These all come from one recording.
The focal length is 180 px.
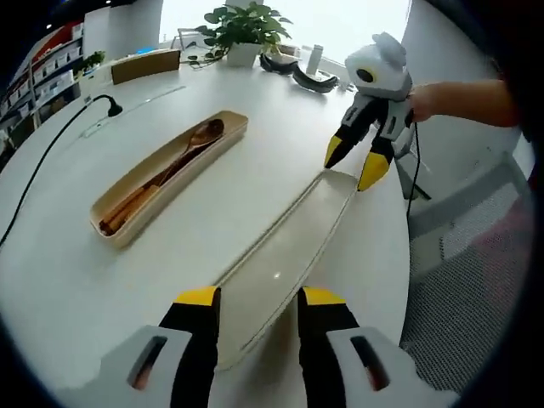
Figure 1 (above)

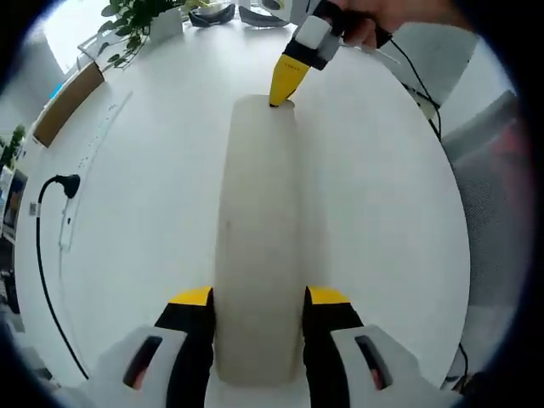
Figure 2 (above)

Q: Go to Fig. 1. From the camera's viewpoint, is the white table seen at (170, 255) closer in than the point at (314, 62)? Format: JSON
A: {"estimate": true}
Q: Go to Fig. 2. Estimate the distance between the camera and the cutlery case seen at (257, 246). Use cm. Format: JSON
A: {"estimate_cm": 10.3}
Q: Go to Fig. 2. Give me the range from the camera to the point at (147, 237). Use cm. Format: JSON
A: {"estimate_cm": 13.5}
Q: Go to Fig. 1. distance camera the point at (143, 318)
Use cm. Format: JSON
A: {"estimate_cm": 9.3}
